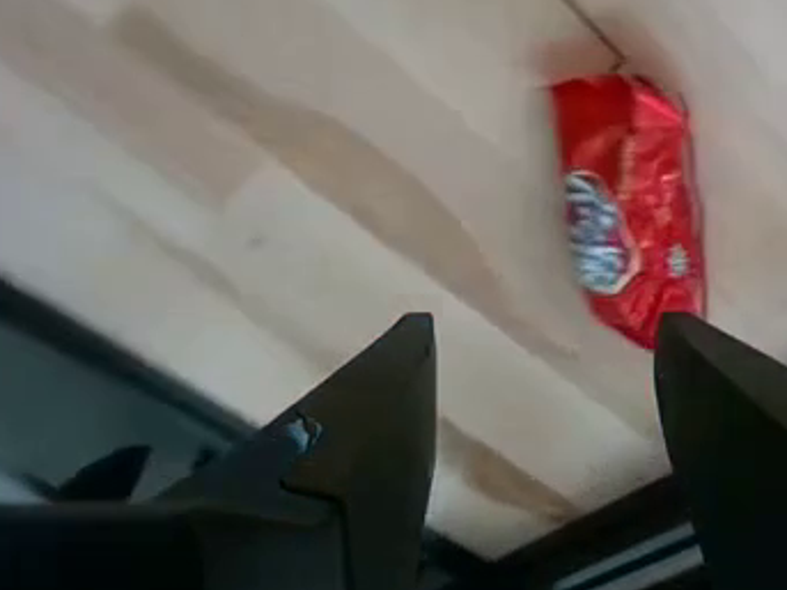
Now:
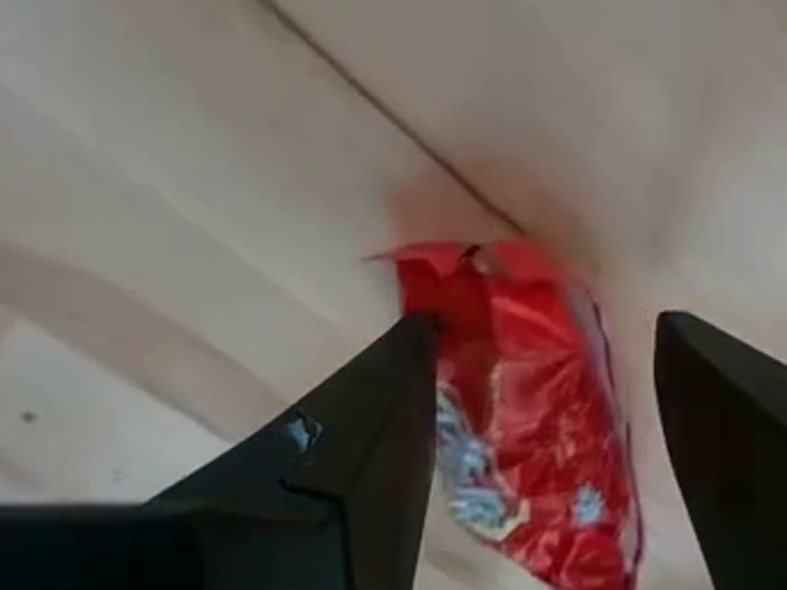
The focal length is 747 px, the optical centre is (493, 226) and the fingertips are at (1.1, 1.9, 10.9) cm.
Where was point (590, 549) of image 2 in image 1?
[675, 301]
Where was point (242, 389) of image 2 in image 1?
[421, 209]
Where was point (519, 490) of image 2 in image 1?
[635, 244]
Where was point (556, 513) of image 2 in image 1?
[658, 263]
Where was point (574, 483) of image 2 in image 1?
[671, 239]
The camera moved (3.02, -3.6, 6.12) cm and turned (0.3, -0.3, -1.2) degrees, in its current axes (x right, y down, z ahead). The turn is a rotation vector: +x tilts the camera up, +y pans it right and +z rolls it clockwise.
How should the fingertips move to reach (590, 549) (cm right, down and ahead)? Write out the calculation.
Same point in image 1: (675, 301)
Lens distortion: small
Without the rotation = (675, 301) rotated by (-0.3, 0.3, 1.2) degrees = (678, 309)
Parallax in y = 309 − 549 = -240 px
Pixels from centre = 309 − 226 = 83 px
Depth = (focal length × move down − pixels from centre × move ahead) / parallax = (747 × (-3.6) − 83 × 6.12) / (-240) = (-2689.2 − 507.96) / (-240) = -3197.16 / (-240) = 13.3 cm
Right of the camera = (x − centre x) × depth / focal length = (590 − 493) × 13.3 / 747 = 1.7 cm
Down from the camera = (y − centre y) × depth / focal length = (549 − 226) × 13.3 / 747 = 5.8 cm
Offset = (right, down, depth) − fingertips = (1.7, 5.8, 13.3) − (1.1, 1.9, 10.9) = (0.6, 3.9, 2.4) cm
If I closed now, would that point be between the fingertips? no
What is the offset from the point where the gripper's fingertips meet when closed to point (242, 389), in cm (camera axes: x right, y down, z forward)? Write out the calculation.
Same point in image 1: (421, 209)
Lens distortion: small
Without the rotation = (421, 209) rotated by (-0.3, 0.3, 1.2) degrees = (425, 211)
Parallax in x = 425 − 242 = 183 px
Pixels from centre = 425 − 493 = -68 px
Depth = (focal length × move right − pixels from centre × move ahead) / parallax = (747 × 3.02 − (-68) × 6.12) / 183 = (2255.94 − (-416.16)) / 183 = 2672.1 / 183 = 14.6 cm
Right of the camera = (x − centre x) × depth / focal length = (242 − 493) × 14.6 / 747 = -4.9 cm
Down from the camera = (y − centre y) × depth / focal length = (389 − 226) × 14.6 / 747 = 3.2 cm
Offset = (right, down, depth) − fingertips = (-4.9, 3.2, 14.6) − (1.1, 1.9, 10.9) = (-6.0, 1.3, 3.7) cm
If I closed now, would that point be between the fingertips? no
